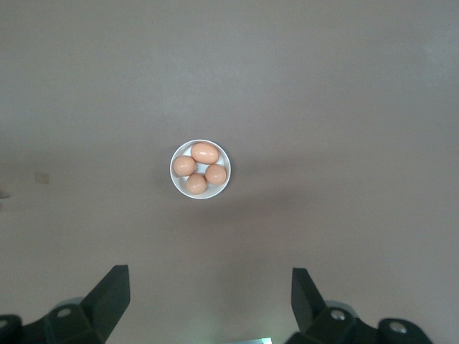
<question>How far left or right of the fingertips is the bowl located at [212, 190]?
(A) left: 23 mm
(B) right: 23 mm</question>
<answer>(A) left: 23 mm</answer>
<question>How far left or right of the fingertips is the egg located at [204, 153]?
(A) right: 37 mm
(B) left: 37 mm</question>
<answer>(B) left: 37 mm</answer>
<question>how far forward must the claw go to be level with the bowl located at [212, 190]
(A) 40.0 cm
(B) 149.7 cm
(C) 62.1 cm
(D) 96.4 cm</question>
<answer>(A) 40.0 cm</answer>
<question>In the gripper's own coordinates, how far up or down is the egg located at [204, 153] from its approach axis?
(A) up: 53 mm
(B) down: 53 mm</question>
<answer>(A) up: 53 mm</answer>
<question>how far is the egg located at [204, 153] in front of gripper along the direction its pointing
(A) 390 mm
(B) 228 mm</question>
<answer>(A) 390 mm</answer>
